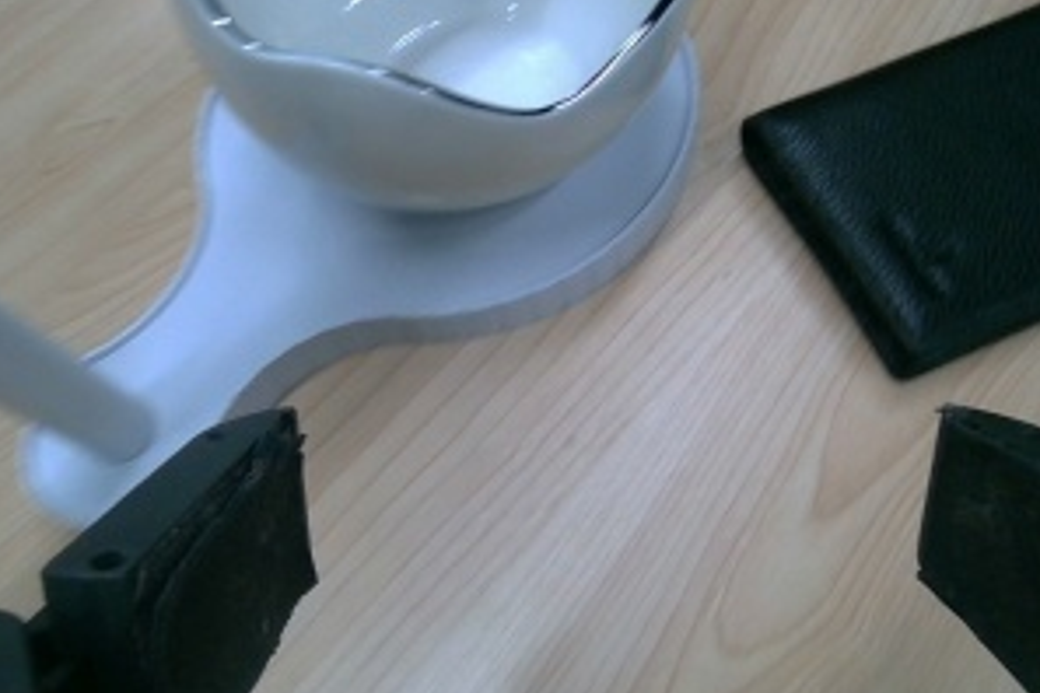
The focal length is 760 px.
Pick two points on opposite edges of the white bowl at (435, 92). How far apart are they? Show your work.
Actual span: about 10.2 cm
Edge pixels: (225, 96), (646, 96)
Apparent span = 646 - 225 = 421 px
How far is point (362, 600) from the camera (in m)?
0.20
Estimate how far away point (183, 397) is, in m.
0.22
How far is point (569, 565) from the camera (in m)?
0.20
